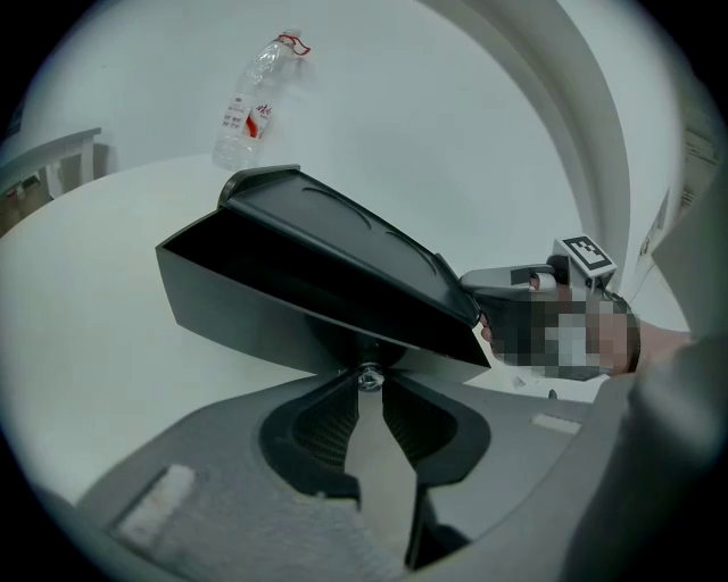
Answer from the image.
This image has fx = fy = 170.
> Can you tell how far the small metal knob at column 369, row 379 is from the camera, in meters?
0.101 m
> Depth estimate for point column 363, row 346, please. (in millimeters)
101 mm
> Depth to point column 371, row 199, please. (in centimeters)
38.2 cm
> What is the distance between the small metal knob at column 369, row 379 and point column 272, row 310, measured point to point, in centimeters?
7.1 cm
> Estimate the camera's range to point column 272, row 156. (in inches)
11.4 in
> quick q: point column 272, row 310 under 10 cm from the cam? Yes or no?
yes
